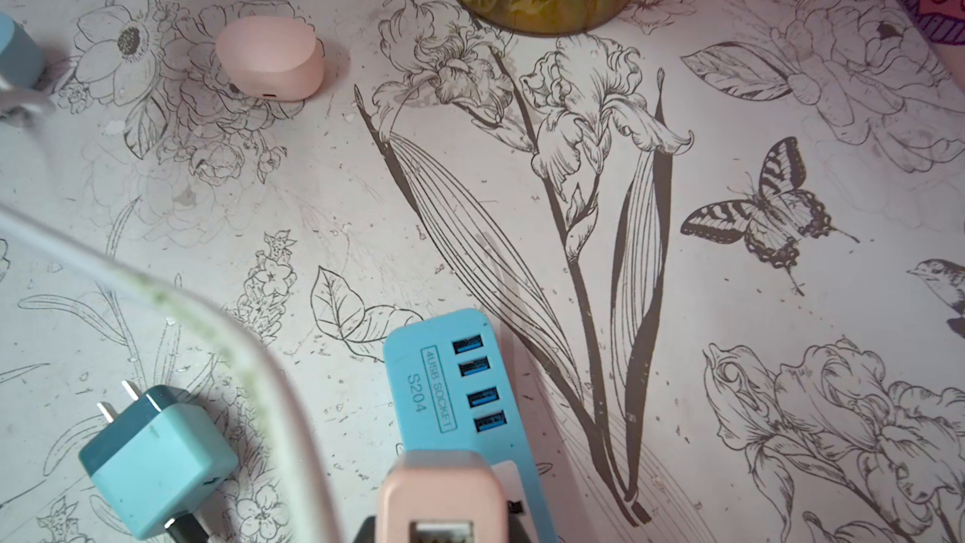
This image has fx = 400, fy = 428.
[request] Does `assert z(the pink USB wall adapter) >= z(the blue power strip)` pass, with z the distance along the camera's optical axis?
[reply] No
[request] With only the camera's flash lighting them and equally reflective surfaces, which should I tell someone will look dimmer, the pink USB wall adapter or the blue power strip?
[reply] The blue power strip
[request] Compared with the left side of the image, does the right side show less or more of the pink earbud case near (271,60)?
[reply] Less
